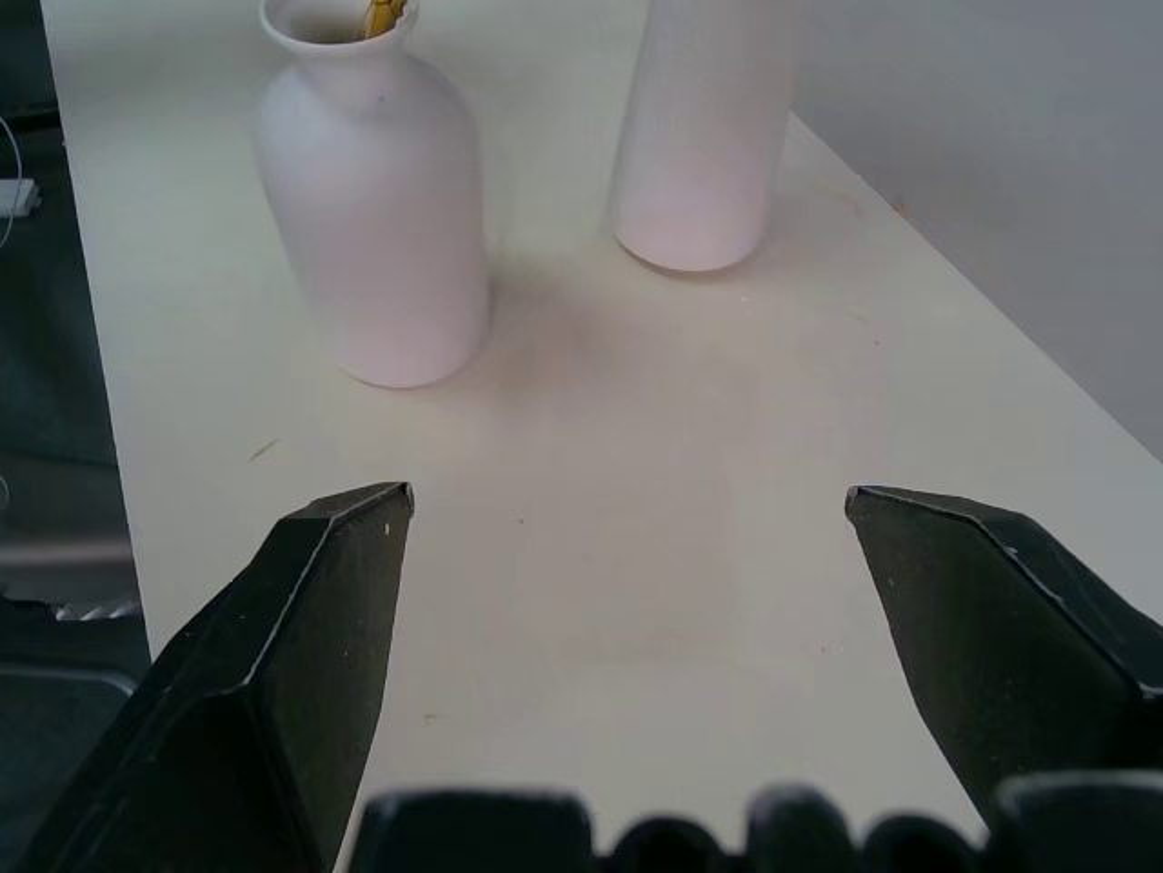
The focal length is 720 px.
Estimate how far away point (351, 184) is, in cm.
22.3
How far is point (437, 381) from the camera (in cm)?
30.7
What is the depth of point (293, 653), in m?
0.064
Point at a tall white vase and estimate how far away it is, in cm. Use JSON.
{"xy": [366, 144], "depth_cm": 21.6}
